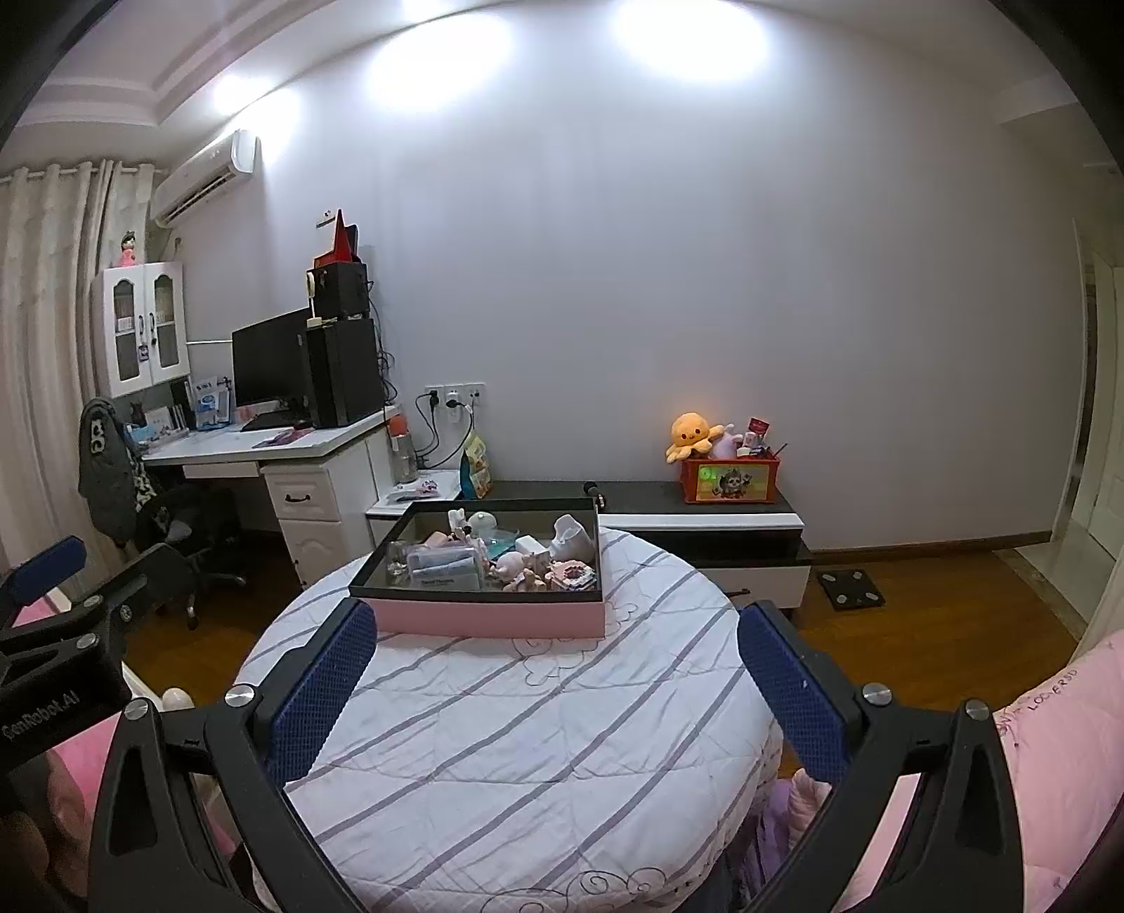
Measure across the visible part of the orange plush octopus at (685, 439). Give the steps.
Actual size ≈ 14.7 cm
Opposite edges: (671, 432), (710, 451)
Apparent size = √((710 − 671)² + (451 − 432)²) = 43 px
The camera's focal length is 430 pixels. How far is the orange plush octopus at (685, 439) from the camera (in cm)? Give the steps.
Distance = focal length × actual size ÷ apparent size = 430 × 14.7 ÷ 43 = 147.0 cm
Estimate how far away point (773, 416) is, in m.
1.491
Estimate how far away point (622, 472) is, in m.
1.653
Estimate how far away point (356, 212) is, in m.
1.411
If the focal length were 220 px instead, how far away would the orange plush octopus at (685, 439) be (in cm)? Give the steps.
Distance = focal length × actual size ÷ apparent size = 220 × 14.7 ÷ 43 = 75.2 cm
